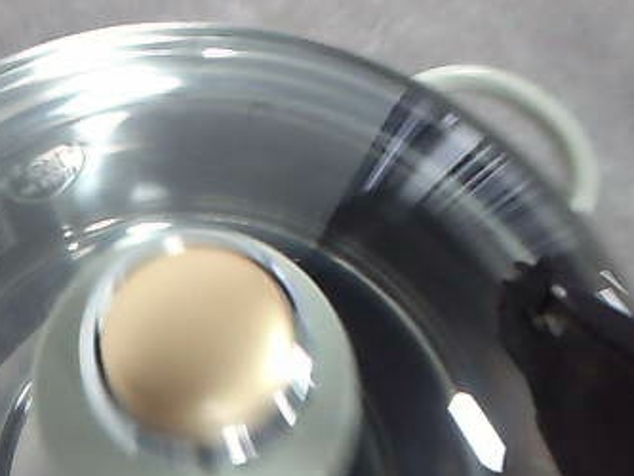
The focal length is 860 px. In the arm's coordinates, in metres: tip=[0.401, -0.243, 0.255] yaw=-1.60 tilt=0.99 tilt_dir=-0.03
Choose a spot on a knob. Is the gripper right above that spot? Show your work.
Knob: pixel (202, 395)
Where the gripper would land: (213, 392)
Offset right in the image ≈ -0.002 m
Offset up in the image ≈ 0.000 m
Image right, in the arm's axes = (cos(yaw), sin(yaw)) = (cos(-1.60), sin(-1.60)) = (-0.029, -1.000)
Image up, in the arm's axes = (-sin(yaw), cos(yaw)) = (1.000, -0.029)
Move = offset right · image right + offset up · image up = -0.002 · (-0.029, -1.000) + 0.000 · (1.000, -0.029) = (0.000, 0.002) m
Target = tip + move = (0.401, -0.243) + (0.000, 0.002) = (0.401, -0.241) m
Distance to move = √(0.000² + 0.002²) = 0.002 m
Lined up (within 0.02 m)? 0.002 < 0.02, so yes
